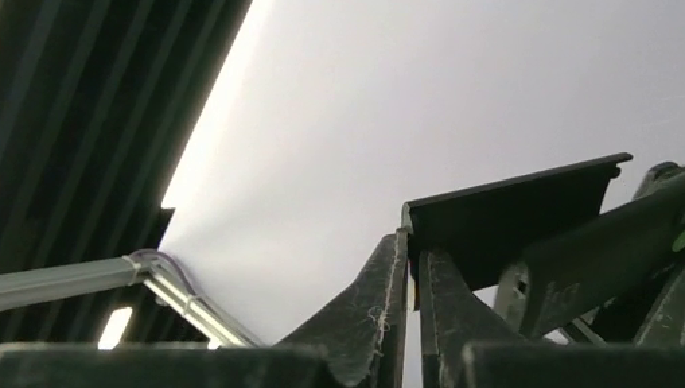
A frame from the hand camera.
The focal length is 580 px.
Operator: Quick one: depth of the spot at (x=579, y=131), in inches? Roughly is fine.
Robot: It's roughly 25 in from the lens.
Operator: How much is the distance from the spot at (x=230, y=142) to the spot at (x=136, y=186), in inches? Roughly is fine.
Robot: I get 65 in.
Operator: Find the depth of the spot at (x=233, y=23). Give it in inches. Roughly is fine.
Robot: That's 94 in.
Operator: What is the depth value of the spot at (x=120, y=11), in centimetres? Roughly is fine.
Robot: It's roughly 202 cm from the lens.
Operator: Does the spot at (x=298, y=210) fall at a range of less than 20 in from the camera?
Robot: No
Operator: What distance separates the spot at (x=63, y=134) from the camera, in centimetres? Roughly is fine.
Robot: The camera is 213 cm from the spot at (x=63, y=134).
